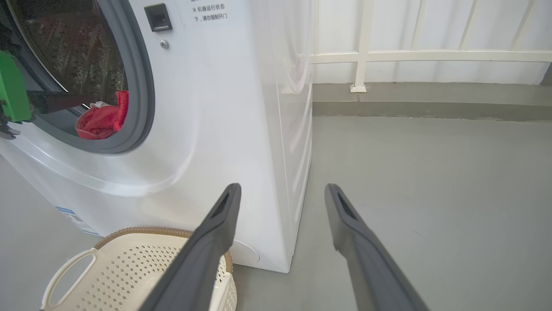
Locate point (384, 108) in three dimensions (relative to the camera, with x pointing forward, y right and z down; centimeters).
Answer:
(93.3, 48.5, -28.1)

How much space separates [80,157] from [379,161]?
2.588ft

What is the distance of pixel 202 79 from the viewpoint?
202mm

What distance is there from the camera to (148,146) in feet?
1.008

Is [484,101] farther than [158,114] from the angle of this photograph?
Yes

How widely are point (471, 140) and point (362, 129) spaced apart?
38.7cm

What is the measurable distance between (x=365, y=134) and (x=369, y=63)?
1.450 ft

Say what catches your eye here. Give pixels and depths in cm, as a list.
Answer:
- white railing (362,56): 95.1 cm
- basket (130,268): 45.1 cm
- washing machine (206,121): 23.2 cm

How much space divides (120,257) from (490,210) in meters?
0.891

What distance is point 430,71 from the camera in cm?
101.0

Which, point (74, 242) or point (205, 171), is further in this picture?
point (74, 242)

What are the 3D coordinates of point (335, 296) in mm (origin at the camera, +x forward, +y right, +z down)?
(418, 122, 249)

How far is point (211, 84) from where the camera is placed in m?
0.202

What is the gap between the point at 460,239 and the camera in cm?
47.4

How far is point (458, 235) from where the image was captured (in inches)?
19.01

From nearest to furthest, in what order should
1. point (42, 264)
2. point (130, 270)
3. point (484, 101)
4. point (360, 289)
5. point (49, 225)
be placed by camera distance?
point (360, 289), point (130, 270), point (42, 264), point (49, 225), point (484, 101)

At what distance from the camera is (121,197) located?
384mm

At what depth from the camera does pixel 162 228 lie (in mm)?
417
